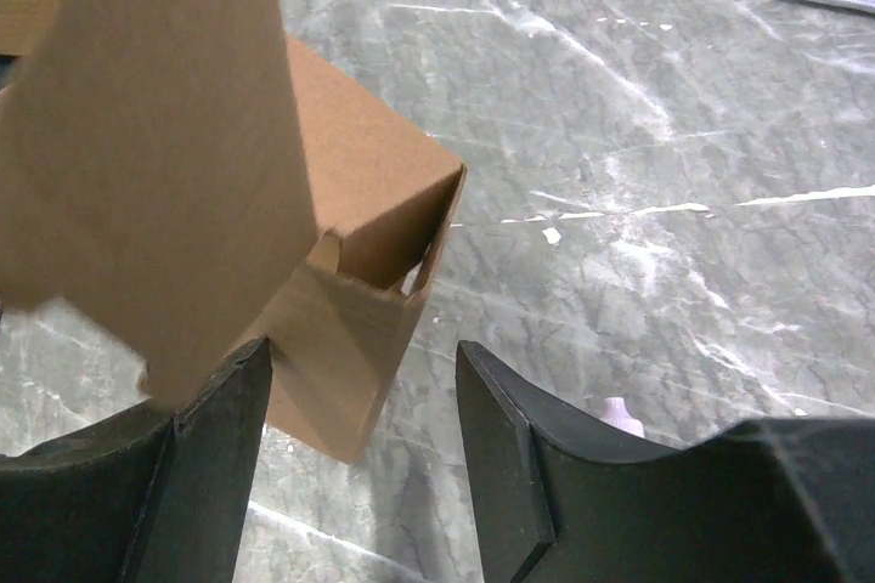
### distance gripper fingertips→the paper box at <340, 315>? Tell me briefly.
About 0.025m.

